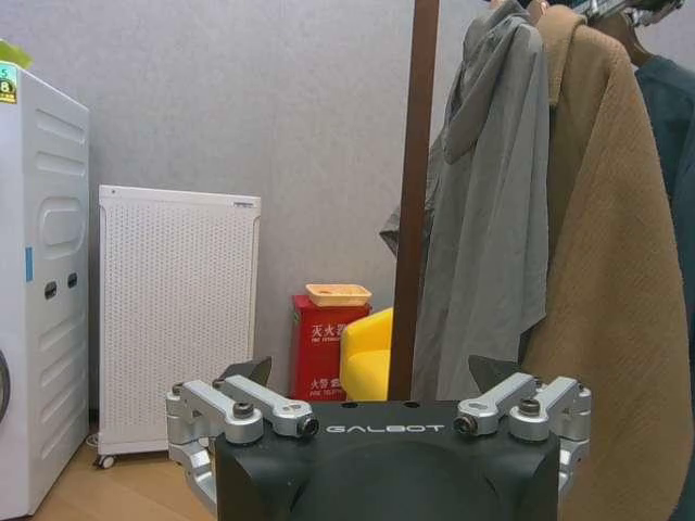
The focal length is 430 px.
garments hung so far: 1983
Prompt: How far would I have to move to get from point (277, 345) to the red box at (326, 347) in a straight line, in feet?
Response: 0.9 feet

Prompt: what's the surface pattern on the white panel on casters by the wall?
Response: Its front is covered in a grid of small perforated dots.

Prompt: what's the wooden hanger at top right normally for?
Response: hanging up clothes

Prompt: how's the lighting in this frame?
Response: fairly even indoor light

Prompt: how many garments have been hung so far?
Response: 1983 garments have been hung so far.

